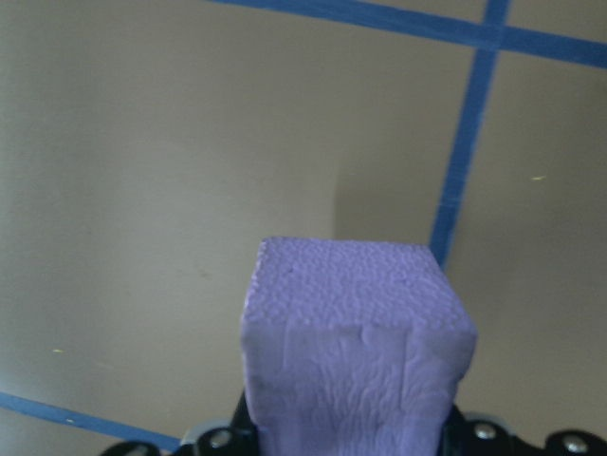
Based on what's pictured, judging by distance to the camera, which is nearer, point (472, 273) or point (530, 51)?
point (530, 51)

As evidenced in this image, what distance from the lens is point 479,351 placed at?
21.7cm

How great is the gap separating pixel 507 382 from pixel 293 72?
18.3 cm

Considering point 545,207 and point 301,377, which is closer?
point 301,377

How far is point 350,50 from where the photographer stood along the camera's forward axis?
19.5 centimetres

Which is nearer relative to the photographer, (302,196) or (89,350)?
(302,196)

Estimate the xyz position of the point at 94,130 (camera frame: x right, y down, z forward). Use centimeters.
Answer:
(-10.5, -4.8, 21.7)

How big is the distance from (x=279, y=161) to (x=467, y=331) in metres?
0.125

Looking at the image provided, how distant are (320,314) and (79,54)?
18.1 cm

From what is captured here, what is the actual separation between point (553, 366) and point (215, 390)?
6.82 inches

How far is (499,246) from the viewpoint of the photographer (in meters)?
0.205

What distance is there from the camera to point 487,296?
0.691 feet

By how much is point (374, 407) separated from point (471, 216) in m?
0.116

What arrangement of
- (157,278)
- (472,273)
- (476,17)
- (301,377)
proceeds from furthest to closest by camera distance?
1. (157,278)
2. (472,273)
3. (476,17)
4. (301,377)

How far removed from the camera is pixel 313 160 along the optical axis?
20.7cm

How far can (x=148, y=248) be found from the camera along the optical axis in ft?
0.743

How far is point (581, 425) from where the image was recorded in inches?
8.58

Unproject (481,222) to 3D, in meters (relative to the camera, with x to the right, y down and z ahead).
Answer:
(0.081, -0.002, 0.204)

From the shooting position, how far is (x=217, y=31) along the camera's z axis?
7.89 inches

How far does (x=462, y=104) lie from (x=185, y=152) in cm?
13.1

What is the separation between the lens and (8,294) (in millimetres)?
242

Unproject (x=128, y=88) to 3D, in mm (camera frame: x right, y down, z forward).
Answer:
(-86, -67, 211)

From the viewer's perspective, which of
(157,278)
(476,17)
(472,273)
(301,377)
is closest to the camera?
(301,377)
